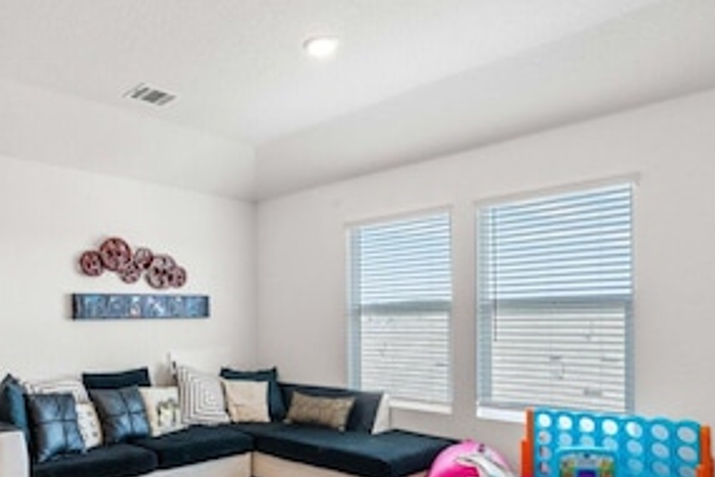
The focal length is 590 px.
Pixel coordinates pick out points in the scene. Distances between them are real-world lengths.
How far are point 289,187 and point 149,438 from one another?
8.20ft

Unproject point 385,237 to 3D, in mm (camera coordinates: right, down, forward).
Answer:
(151, 23, 4853)

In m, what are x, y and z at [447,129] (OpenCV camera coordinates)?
(0.51, -0.68, 4.24)

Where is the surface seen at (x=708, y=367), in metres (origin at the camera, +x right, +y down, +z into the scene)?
(1.75, 0.72, 3.52)

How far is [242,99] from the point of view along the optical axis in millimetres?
3896

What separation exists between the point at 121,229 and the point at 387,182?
6.94ft

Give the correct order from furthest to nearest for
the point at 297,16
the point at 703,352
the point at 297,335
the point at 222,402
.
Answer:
the point at 297,335 → the point at 222,402 → the point at 703,352 → the point at 297,16

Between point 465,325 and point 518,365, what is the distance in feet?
1.39

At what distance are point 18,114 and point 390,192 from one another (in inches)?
107

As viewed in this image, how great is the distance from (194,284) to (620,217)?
3079mm

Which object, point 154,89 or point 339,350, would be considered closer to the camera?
point 154,89

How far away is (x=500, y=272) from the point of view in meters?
4.25

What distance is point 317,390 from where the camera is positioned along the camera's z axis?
15.2 feet

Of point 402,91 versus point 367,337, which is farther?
point 367,337

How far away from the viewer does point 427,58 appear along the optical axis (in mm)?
3563

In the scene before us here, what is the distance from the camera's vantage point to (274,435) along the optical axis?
13.1 feet

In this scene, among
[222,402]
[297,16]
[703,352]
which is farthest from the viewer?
[222,402]

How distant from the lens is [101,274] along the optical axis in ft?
13.7

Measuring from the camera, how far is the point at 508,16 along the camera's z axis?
318cm

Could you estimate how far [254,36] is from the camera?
310cm

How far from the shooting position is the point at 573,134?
406 cm

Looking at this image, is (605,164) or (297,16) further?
(605,164)

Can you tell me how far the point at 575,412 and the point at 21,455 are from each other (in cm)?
317
